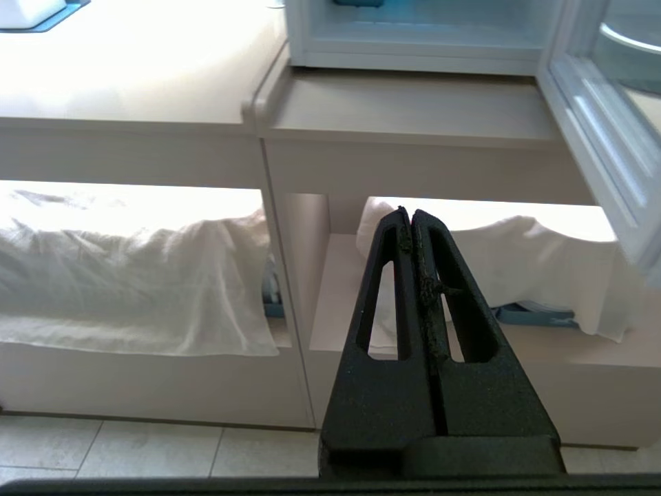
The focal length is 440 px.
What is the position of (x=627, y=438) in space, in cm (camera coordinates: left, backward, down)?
(-72.9, -102.8, 46.8)

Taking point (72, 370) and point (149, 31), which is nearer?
point (149, 31)

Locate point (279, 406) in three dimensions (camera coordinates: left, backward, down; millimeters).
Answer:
(120, -1081, 375)

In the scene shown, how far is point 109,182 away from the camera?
0.64 m

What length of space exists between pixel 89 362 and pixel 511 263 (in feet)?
2.95

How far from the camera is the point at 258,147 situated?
22.67 inches

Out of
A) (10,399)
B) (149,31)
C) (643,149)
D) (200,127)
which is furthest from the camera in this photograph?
(10,399)

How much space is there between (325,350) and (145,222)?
1.409 ft

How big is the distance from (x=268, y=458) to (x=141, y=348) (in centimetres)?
44.6

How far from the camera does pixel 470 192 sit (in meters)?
0.57

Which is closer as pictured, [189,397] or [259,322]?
[259,322]

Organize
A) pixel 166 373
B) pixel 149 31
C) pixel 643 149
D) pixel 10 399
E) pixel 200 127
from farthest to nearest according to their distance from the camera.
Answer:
pixel 10 399
pixel 166 373
pixel 149 31
pixel 200 127
pixel 643 149

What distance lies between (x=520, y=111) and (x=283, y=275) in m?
0.43

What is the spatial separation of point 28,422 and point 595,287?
4.656 feet

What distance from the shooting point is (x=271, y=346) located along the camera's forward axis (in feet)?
2.96

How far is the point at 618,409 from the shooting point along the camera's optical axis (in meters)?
0.94

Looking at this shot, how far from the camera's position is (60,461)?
3.881 feet

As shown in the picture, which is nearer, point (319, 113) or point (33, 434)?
point (319, 113)

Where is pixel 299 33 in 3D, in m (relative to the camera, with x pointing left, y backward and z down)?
(0.041, -0.603, -0.285)

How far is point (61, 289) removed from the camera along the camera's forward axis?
0.96 metres

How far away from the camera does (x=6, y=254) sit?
959 mm

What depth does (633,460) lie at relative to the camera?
106.3 cm

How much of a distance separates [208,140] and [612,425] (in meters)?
1.07
